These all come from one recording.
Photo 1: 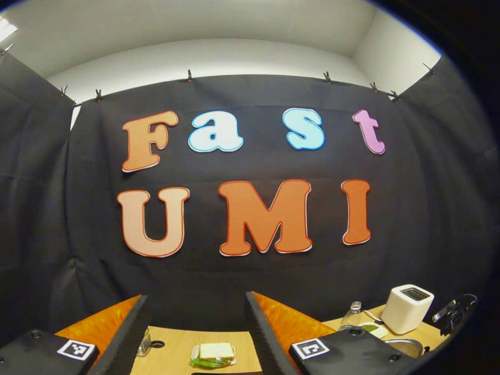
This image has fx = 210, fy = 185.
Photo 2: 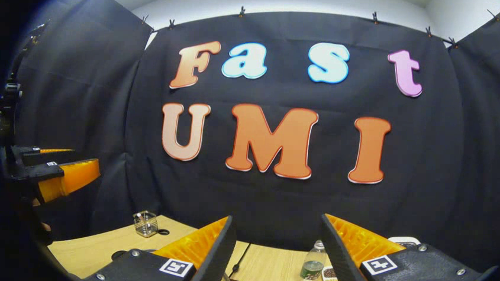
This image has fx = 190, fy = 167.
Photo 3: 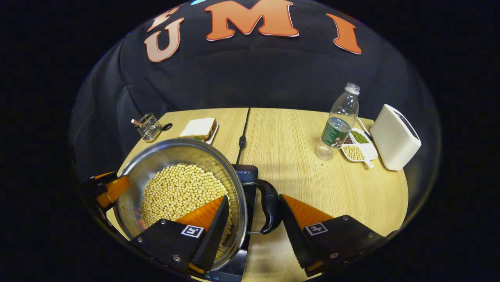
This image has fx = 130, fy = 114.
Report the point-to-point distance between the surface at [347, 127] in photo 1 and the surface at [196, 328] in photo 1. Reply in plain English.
Roughly 1.114m.

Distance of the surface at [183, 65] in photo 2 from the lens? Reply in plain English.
Depth: 0.934m.

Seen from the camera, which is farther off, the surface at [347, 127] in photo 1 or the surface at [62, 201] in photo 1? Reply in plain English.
The surface at [347, 127] in photo 1, by depth.

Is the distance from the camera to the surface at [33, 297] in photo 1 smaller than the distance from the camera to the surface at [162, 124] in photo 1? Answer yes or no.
Yes

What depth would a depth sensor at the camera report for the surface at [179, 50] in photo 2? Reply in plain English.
Estimated at 0.952m.

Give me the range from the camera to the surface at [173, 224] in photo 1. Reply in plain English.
Around 0.637m.

